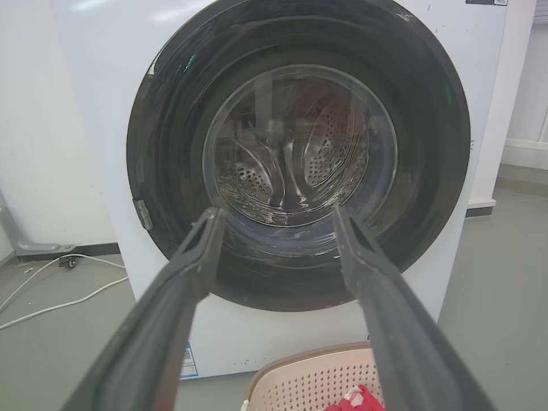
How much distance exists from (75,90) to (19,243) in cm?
101.7

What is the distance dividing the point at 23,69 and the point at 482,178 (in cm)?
168.1

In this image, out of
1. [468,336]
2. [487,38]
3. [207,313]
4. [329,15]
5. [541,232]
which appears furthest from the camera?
[541,232]

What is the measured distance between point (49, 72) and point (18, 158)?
0.327 m

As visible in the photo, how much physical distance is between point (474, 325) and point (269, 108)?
29.85 inches

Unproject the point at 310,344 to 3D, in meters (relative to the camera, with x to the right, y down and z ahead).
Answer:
(0.077, 0.294, 0.594)

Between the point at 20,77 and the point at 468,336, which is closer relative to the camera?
the point at 468,336

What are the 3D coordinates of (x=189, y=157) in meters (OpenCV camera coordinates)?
(-0.123, -0.069, 0.409)

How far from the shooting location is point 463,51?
374 mm

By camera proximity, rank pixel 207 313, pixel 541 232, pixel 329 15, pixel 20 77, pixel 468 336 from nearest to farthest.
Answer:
pixel 329 15, pixel 207 313, pixel 468 336, pixel 20 77, pixel 541 232

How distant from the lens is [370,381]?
1.785 feet

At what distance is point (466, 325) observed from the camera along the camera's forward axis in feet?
2.317

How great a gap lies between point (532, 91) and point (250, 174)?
1808mm

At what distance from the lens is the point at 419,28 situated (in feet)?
1.041

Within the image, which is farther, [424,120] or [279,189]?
[279,189]

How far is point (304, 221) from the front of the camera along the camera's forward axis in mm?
516

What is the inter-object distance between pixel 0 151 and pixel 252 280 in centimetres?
103.5

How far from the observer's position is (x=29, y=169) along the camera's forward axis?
37.68 inches

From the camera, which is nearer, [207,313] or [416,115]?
[416,115]

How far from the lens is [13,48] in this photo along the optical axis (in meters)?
0.797

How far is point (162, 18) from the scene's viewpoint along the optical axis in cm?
33.8

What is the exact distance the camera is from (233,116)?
0.411 metres

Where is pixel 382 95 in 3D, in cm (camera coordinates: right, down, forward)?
(14.9, -15.3, 37.7)
